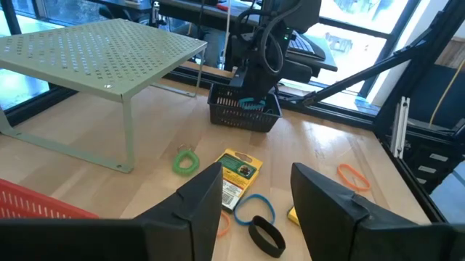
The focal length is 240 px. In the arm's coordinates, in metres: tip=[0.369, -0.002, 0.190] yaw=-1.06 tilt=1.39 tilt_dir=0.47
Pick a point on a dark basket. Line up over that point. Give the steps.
Dark basket: pixel (228, 115)
Spot straight below the gripper: below the image
Offset right in the image ≈ 0.008 m
Offset up in the image ≈ 0.347 m
Image right, in the arm's axes = (cos(yaw), sin(yaw)) = (cos(-1.06), sin(-1.06)) = (0.489, -0.872)
Image up, in the arm's axes = (-sin(yaw), cos(yaw)) = (0.872, 0.489)
Move = offset right × image right + offset up × image up = 0.008 × (0.489, -0.872) + 0.347 × (0.872, 0.489) = (0.306, 0.163) m
New position = tip + move = (0.369, -0.002) + (0.306, 0.163) = (0.675, 0.161) m
Distance to move = √(0.306² + 0.163²) = 0.347 m
Lined up already (within 0.02 m)? 0.347 ≥ 0.02, so no
